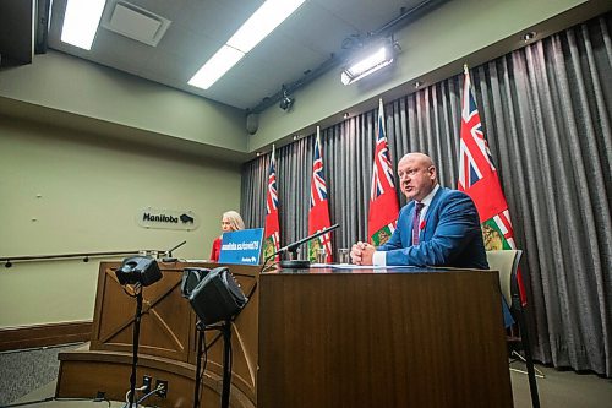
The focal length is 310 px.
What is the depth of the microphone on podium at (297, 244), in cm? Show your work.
Edge pixels: (268, 258), (339, 226)
True size ≈ 28.5 cm
Size in pixels = √((339 - 268)² + (258 - 226)²) = 78 px
Depth = focal length × true size / size in pixels = 310 × 28.5 / 78 = 113.3 cm
